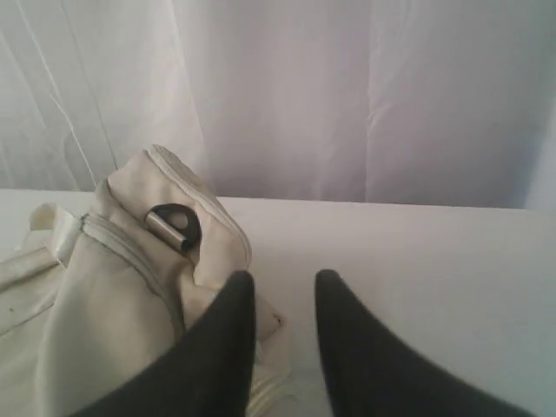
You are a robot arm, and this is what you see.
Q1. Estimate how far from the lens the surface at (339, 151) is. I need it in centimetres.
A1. 61.1 cm

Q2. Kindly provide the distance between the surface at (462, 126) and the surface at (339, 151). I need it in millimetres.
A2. 163 mm

